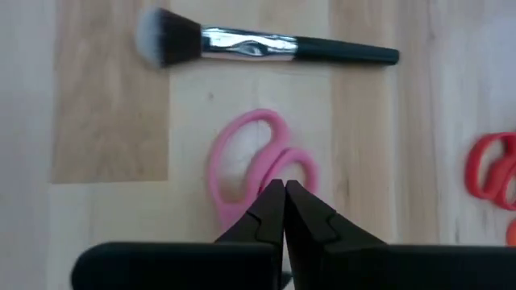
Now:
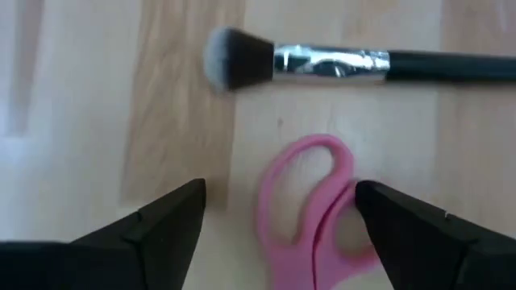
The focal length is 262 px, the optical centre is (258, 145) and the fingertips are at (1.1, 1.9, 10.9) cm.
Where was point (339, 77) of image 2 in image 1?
[257, 56]
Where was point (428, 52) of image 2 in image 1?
[321, 39]
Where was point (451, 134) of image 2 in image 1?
[341, 101]
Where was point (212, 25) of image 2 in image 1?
[139, 5]
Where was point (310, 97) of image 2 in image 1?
[235, 73]
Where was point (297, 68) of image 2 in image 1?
[223, 48]
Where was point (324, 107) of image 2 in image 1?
[247, 82]
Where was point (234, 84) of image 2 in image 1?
[168, 61]
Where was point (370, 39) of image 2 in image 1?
[279, 26]
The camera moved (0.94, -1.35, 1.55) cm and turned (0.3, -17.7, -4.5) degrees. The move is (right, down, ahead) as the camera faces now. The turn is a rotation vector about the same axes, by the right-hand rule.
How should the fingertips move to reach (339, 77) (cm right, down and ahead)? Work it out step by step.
Match in image 1: (257, 56)
Lens distortion: small
With the camera's turn undone = (257, 56) rotated by (-0.3, 17.7, 4.5) degrees = (348, 56)
Parallax in y = 56 - 77 = -21 px
Pixels from centre = 56 - 145 = -89 px
Depth = (focal length * move down - pixels from centre * move ahead) / parallax = (262 * (-1.35) - (-89) * 1.55) / (-21) = (-353.7 - (-137.95)) / (-21) = -215.75 / (-21) = 10.3 cm
Right of the camera = (x - centre x) * depth / focal length = (339 - 258) * 10.3 / 262 = 3.2 cm
Down from the camera = (y - centre y) * depth / focal length = (77 - 145) * 10.3 / 262 = -2.7 cm
Offset = (right, down, depth) - fingertips = (3.2, -2.7, 10.3) - (1.1, 1.9, 10.9) = (2.1, -4.6, -0.6) cm
Would closing now pinch that exact spot? no
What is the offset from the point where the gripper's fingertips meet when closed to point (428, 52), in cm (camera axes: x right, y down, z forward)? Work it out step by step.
Match in image 1: (321, 39)
Lens distortion: small
With the camera's turn undone = (321, 39) rotated by (-0.3, 17.7, 4.5) degrees = (426, 35)
Parallax in y = 35 - 52 = -17 px
Pixels from centre = 35 - 145 = -110 px
Depth = (focal length * move down - pixels from centre * move ahead) / parallax = (262 * (-1.35) - (-110) * 1.55) / (-17) = (-353.7 - (-170.5)) / (-17) = -183.2 / (-17) = 10.8 cm
Right of the camera = (x - centre x) * depth / focal length = (428 - 258) * 10.8 / 262 = 7.0 cm
Down from the camera = (y - centre y) * depth / focal length = (52 - 145) * 10.8 / 262 = -3.8 cm
Offset = (right, down, depth) - fingertips = (7.0, -3.8, 10.8) - (1.1, 1.9, 10.9) = (5.9, -5.7, -0.1) cm
Would closing now pinch that exact spot? no
